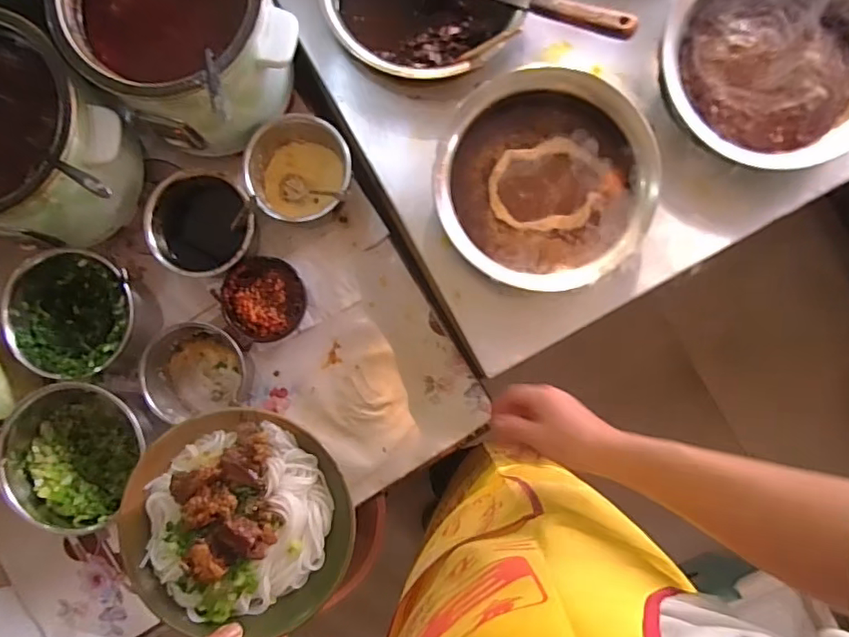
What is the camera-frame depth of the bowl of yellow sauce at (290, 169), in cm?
73.0
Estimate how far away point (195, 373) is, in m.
0.700
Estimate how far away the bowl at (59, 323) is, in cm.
71.6
